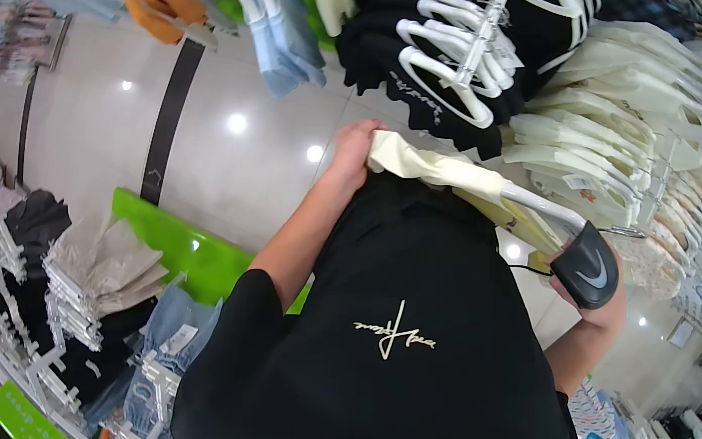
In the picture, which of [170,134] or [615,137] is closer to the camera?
[615,137]

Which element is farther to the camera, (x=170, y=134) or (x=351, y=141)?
(x=170, y=134)

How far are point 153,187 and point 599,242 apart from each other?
1903mm

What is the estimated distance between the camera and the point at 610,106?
1.506 feet

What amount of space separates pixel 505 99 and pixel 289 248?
466mm

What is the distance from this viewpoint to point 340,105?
4.612ft

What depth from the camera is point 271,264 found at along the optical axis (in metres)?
0.45

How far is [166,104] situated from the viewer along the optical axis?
4.654ft

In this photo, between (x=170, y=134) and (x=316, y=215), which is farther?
(x=170, y=134)

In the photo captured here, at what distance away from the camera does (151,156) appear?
59.07 inches

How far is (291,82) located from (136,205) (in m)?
1.45

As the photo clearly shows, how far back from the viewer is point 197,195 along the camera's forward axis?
1.56 meters

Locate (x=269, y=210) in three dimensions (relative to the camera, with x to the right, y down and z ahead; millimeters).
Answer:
(-435, -50, 1634)

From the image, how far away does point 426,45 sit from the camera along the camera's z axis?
0.50 meters

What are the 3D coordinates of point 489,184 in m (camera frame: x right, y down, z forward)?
(0.163, -0.042, 0.340)

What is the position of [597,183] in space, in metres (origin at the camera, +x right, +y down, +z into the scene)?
(0.549, -0.087, 0.534)

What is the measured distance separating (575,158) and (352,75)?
0.54 meters

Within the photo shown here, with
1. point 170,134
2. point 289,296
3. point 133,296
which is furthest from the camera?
point 170,134

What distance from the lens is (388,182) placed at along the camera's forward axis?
0.54 m

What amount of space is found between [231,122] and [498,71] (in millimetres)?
1370

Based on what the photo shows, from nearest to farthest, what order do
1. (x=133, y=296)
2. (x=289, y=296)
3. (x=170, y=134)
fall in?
(x=289, y=296) < (x=133, y=296) < (x=170, y=134)

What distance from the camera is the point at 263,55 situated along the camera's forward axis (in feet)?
1.66

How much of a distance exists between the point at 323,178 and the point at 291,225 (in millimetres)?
89
